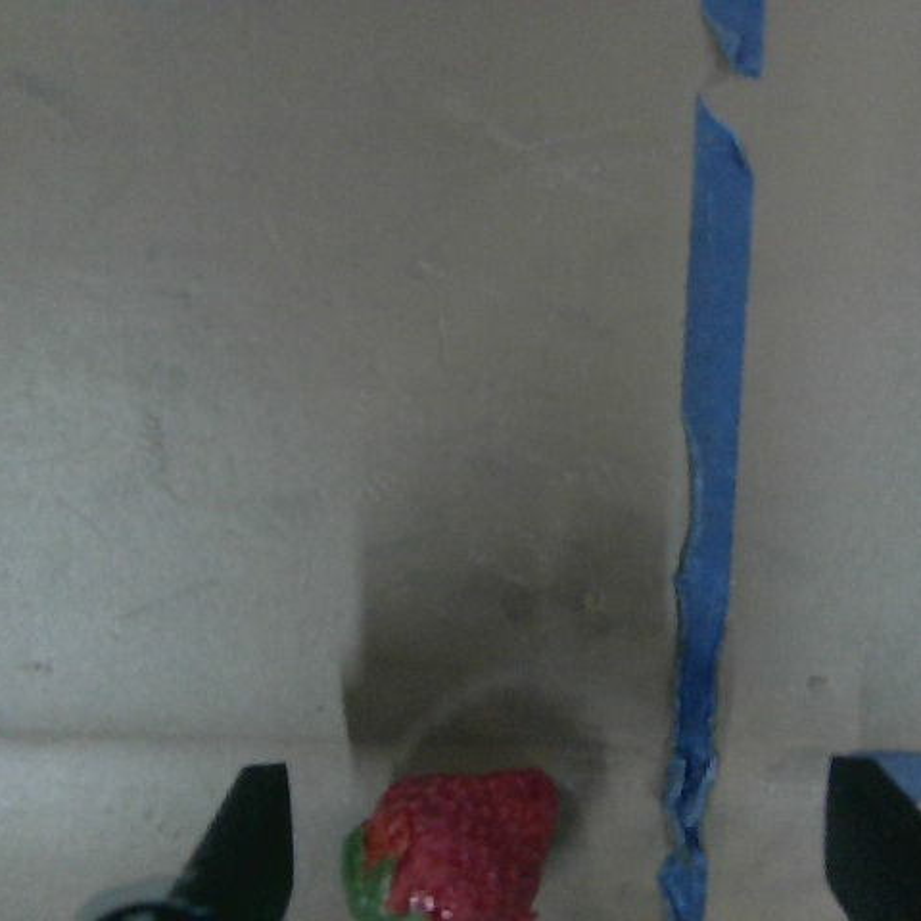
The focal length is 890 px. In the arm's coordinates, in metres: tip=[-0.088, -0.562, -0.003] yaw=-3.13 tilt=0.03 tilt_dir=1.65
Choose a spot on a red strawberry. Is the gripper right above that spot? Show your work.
Red strawberry: at (451, 849)
Where the gripper would land: (555, 787)
Gap right in the image ≈ -0.017 m
Gap up in the image ≈ 0.002 m
Image right, in the arm's axes = (cos(yaw), sin(yaw)) = (cos(-3.13), sin(-3.13)) = (-1.000, -0.012)
Image up, in the arm's axes = (-sin(yaw), cos(yaw)) = (0.012, -1.000)
Move = gap right × image right + gap up × image up = -0.017 × (-1.000, -0.012) + 0.002 × (0.012, -1.000) = (0.017, -0.002) m
Goal = tip + move = (-0.088, -0.562) + (0.017, -0.002) = (-0.071, -0.564) m
Distance to move = √(0.017² + (-0.002)²) = 0.017 m
Lined up (within 0.02 m)? 0.017 < 0.02, so yes
